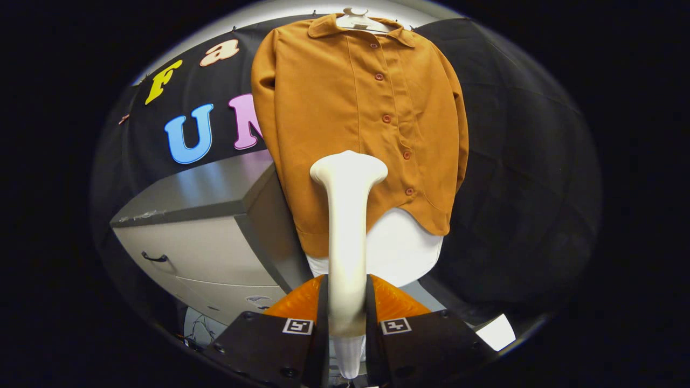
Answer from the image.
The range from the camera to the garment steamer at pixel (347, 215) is 147 mm.
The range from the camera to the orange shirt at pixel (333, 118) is 266 mm.
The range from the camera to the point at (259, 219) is 191 mm.
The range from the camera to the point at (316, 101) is 248 mm.
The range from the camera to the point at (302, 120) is 254 mm.
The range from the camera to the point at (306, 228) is 331 mm.
